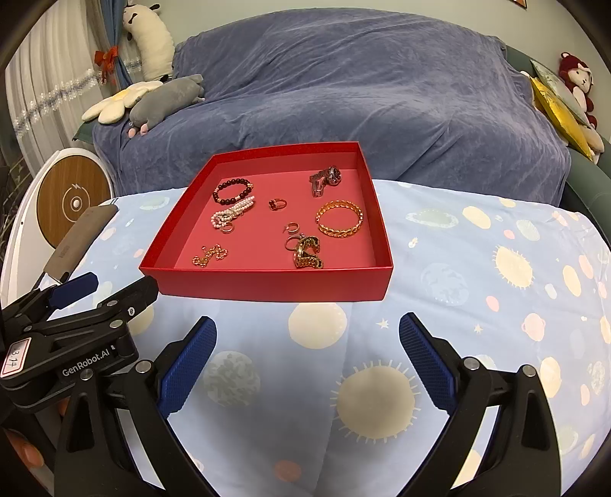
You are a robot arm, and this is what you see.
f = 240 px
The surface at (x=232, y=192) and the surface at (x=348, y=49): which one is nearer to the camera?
the surface at (x=232, y=192)
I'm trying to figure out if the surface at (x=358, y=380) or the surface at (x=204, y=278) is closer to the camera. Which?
the surface at (x=358, y=380)
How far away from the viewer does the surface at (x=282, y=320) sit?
20.3cm
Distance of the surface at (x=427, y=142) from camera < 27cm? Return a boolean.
false
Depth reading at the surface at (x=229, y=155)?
35.5cm
